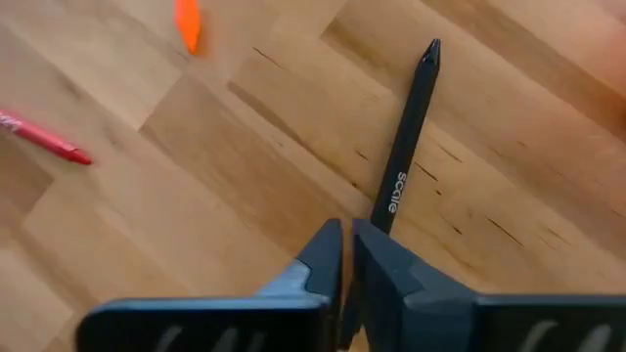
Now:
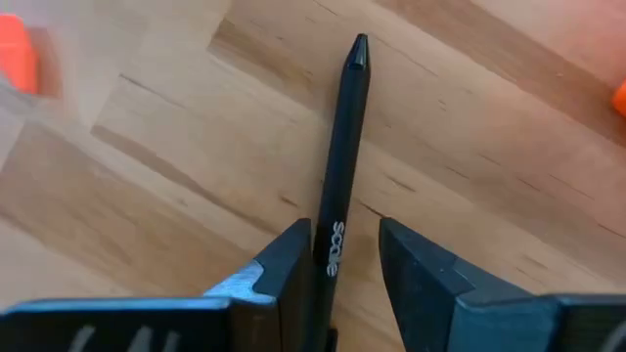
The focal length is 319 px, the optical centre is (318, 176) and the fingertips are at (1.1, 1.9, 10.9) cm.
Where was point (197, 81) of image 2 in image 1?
[308, 59]
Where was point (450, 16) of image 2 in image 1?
[505, 35]
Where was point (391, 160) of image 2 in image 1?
[446, 136]
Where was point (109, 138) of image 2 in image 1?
[237, 91]
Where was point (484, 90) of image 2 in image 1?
[527, 94]
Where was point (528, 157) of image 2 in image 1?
[556, 149]
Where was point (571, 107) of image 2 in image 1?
[596, 116]
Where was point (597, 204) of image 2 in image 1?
[610, 194]
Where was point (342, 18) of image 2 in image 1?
[422, 25]
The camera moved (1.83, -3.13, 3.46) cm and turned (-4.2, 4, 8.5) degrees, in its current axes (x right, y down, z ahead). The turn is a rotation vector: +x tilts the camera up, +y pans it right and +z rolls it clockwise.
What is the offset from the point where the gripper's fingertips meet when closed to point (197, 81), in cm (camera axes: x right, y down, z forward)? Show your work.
In image 1: (308, 59)
Lens distortion: small
Without the rotation = (308, 59) rotated by (4.2, -4, -8.5) degrees = (265, 35)
Shift in x = 265 - 197 = 68 px
Pixels from centre = 265 - 318 = -53 px
Depth = (focal length * move right - pixels from centre * move ahead) / shift = (319 * 1.83 - (-53) * 3.46) / 68 = (583.77 - (-183.38)) / 68 = 767.15 / 68 = 11.3 cm
Right of the camera = (x - centre x) * depth / focal length = (197 - 318) * 11.3 / 319 = -4.3 cm
Down from the camera = (y - centre y) * depth / focal length = (81 - 176) * 11.3 / 319 = -3.4 cm
From the fingertips = (right, down, depth) - fingertips = (-4.3, -3.4, 11.3) - (1.1, 1.9, 10.9) = (-5.4, -5.3, 0.4) cm
Between the fingers? no
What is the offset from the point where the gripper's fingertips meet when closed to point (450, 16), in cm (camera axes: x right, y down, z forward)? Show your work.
In image 1: (505, 35)
Lens distortion: small
Without the rotation = (505, 35) rotated by (4.2, -4, -8.5) degrees = (458, -13)
Shift in y = -13 - 16 = -29 px
Pixels from centre = -13 - 176 = -189 px
Depth = (focal length * move down - pixels from centre * move ahead) / shift = (319 * (-3.13) - (-189) * 3.46) / (-29) = (-998.47 - (-653.94)) / (-29) = -344.53 / (-29) = 11.9 cm
Right of the camera ~ 5.0 cm
Down from the camera ~ -6.1 cm
From the fingertips = (right, down, depth) - fingertips = (5.0, -6.1, 11.9) - (1.1, 1.9, 10.9) = (3.9, -8.0, 1.0) cm
Between the fingers? no
